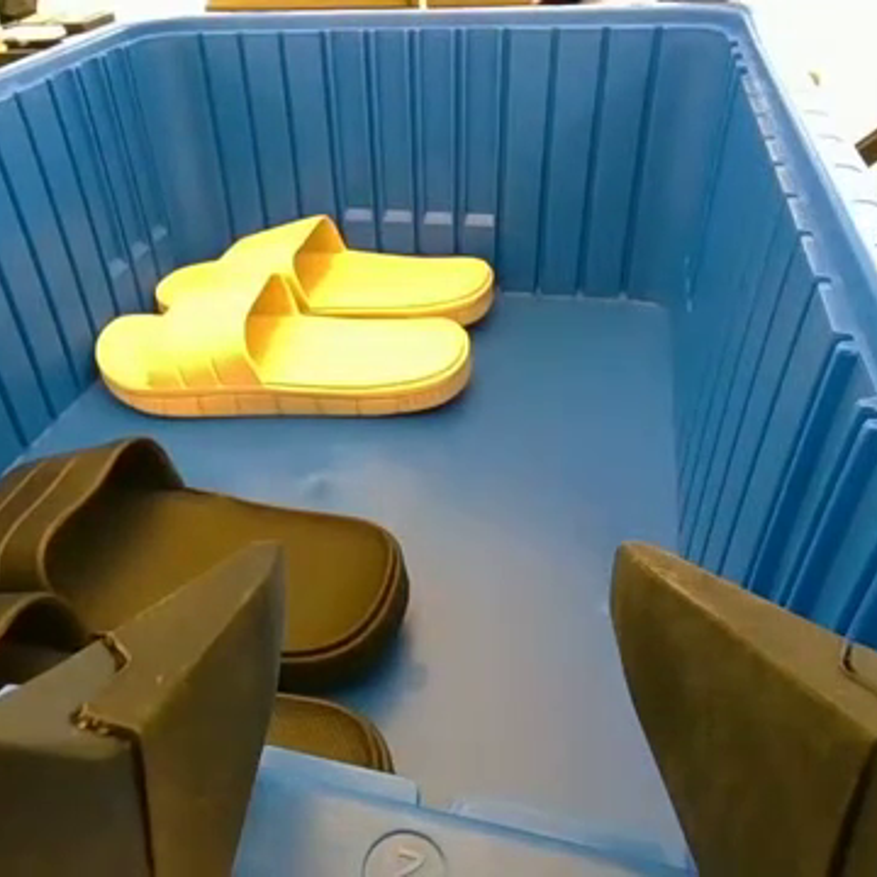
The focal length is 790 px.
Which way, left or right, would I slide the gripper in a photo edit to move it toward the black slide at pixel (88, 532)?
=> left
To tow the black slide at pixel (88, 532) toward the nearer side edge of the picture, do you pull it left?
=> yes
